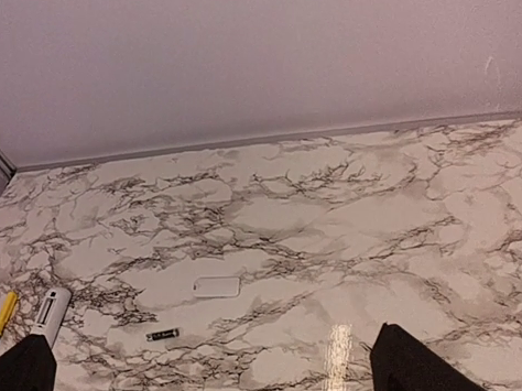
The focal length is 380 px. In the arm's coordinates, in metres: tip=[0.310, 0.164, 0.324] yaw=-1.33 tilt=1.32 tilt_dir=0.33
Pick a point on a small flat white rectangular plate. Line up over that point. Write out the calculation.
Small flat white rectangular plate: at (217, 285)
Going straight down, the gripper lands: below the image
Offset right in the image ≈ -0.101 m
Offset up in the image ≈ 0.214 m
Image right, in the arm's axes = (cos(yaw), sin(yaw)) = (cos(-1.33), sin(-1.33)) = (0.238, -0.971)
Image up, in the arm's axes = (-sin(yaw), cos(yaw)) = (0.971, 0.238)
Move = offset right * image right + offset up * image up = -0.101 * (0.238, -0.971) + 0.214 * (0.971, 0.238) = (0.184, 0.149) m
New position = tip + move = (0.310, 0.164) + (0.184, 0.149) = (0.494, 0.313) m
Distance to move = sqrt(0.184^2 + 0.149^2) = 0.237 m
Lined up before moving (within 0.02 m)? 0.237 >= 0.02, so no
